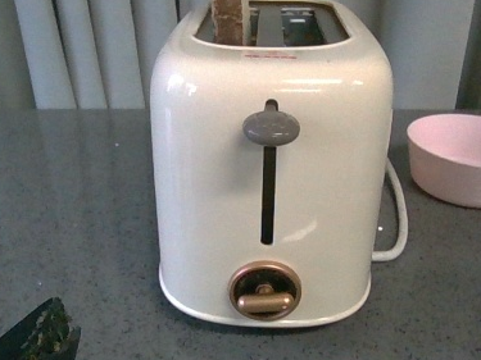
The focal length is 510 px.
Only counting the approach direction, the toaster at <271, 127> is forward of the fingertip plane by 5 in.
